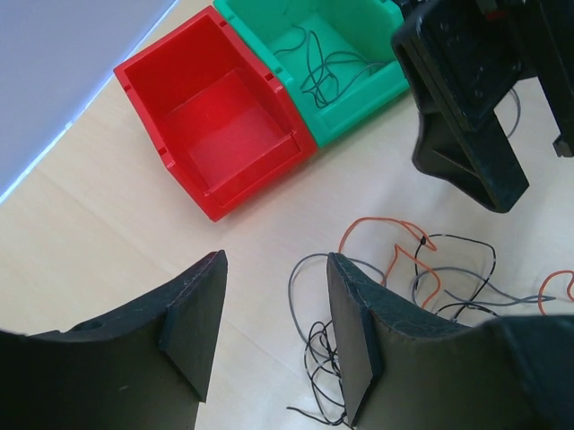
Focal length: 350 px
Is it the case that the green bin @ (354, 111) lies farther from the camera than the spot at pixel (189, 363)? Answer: yes
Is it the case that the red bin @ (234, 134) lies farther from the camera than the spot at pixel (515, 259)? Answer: yes
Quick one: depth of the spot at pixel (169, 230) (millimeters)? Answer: around 362 millimeters
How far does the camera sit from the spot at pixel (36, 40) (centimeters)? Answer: around 38.0 centimeters
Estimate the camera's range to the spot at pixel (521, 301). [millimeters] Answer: around 274 millimeters
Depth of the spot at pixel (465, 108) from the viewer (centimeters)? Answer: around 14.3 centimeters
